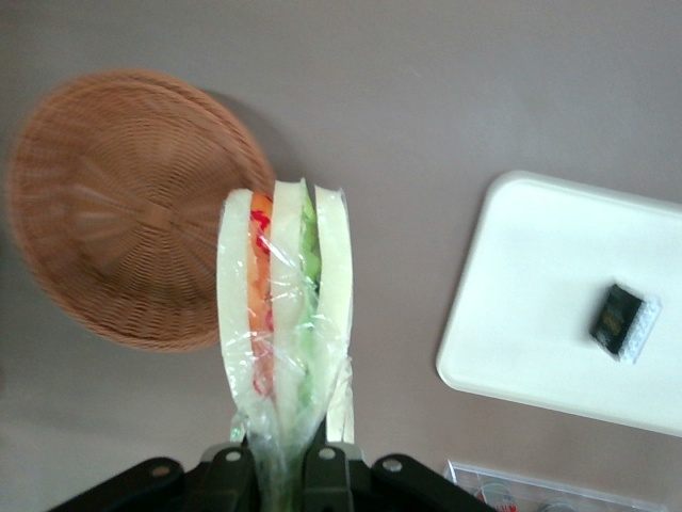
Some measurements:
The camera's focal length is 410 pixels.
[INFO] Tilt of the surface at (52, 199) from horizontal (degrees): 59
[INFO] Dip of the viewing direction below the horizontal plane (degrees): 74
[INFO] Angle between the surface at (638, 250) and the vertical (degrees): 90
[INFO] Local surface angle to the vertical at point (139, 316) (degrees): 36
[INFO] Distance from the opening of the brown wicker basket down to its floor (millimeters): 45
